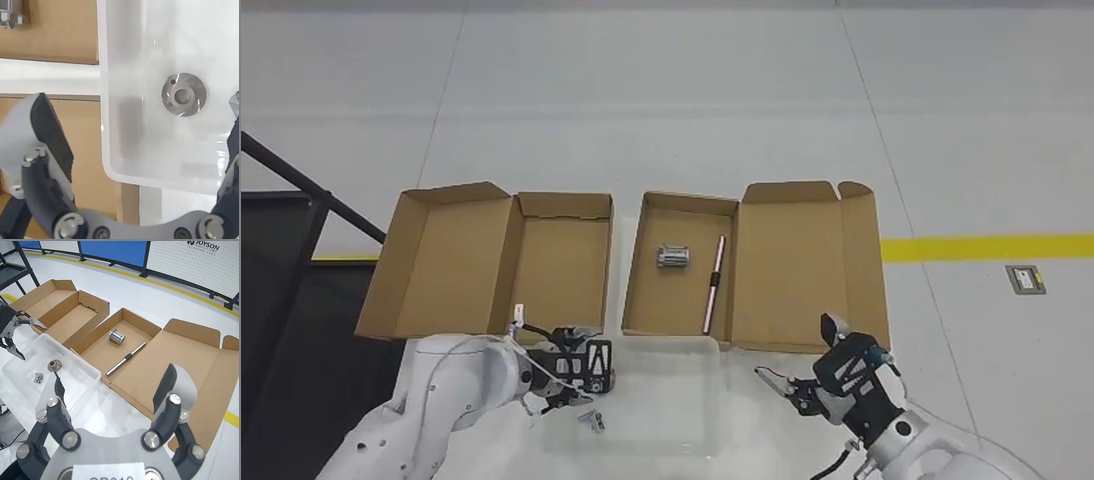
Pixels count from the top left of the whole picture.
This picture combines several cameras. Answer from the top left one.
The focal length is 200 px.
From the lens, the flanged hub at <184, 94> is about 22.7 cm away.
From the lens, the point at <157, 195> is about 28.1 cm away.
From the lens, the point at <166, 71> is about 24.2 cm away.
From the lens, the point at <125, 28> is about 19.6 cm away.
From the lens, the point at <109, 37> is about 16.6 cm away.
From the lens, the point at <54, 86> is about 31.3 cm away.
